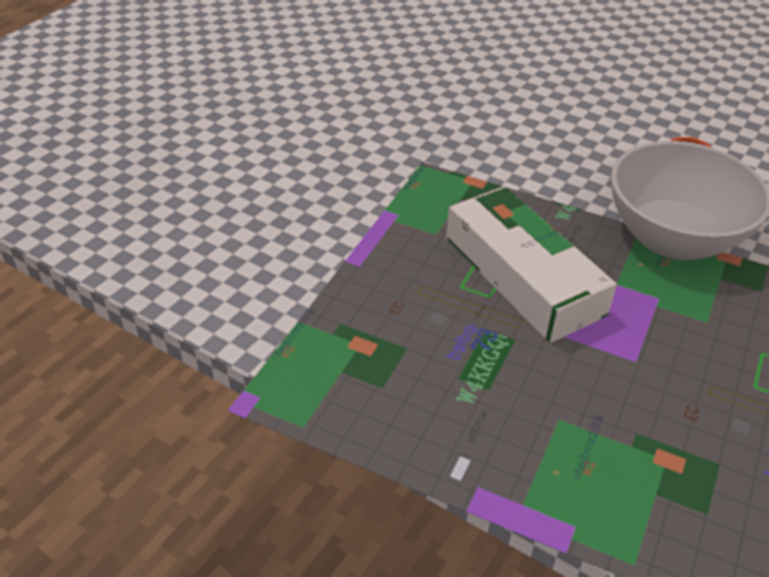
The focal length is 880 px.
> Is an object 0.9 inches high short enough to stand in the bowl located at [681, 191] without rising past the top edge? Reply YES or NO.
YES
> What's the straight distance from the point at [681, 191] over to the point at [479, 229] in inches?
8.0 inches
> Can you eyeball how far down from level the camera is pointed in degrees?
44°
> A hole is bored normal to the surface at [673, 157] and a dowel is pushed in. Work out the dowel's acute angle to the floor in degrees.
18°
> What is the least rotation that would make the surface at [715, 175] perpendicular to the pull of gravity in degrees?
66°
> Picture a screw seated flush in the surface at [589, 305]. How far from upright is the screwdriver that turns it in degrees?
89°
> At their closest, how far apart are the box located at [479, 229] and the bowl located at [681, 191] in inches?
2.2 inches
